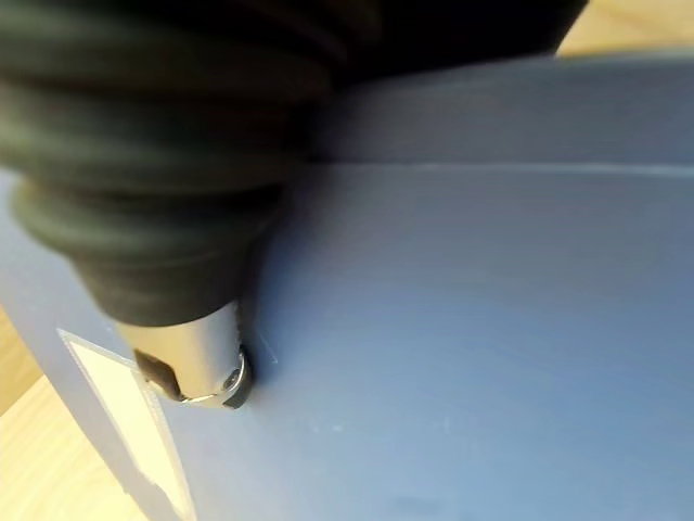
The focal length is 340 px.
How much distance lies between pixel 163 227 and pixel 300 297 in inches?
1.68

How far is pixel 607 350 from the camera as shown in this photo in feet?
0.230

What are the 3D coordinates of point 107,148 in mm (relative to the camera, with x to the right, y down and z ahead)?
(-40, -22, 61)

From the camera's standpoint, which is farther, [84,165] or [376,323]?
[376,323]

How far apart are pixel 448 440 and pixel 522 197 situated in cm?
7.3

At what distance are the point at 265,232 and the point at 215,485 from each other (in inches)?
6.34

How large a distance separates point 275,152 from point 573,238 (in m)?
0.060

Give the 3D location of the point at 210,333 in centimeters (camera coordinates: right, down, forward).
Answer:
(-3.5, 1.7, 9.9)

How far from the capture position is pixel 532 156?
0.200 feet

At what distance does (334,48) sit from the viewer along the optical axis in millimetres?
65

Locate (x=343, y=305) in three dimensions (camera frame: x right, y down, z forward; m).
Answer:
(0.003, 0.009, 0.094)

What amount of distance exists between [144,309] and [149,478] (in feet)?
0.684

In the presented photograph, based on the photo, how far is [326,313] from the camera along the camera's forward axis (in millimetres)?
100

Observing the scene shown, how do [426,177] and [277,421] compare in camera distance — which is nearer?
[426,177]

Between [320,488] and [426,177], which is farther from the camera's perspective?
[320,488]

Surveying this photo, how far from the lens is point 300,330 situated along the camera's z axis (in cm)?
10.6

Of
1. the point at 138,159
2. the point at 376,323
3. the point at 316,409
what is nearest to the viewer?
the point at 138,159

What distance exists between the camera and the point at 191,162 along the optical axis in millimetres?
62

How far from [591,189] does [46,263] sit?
6.10 inches

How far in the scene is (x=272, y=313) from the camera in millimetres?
107

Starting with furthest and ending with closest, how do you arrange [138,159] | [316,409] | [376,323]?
[316,409] > [376,323] > [138,159]

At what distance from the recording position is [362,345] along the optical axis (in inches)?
3.85

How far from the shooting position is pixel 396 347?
0.091 m
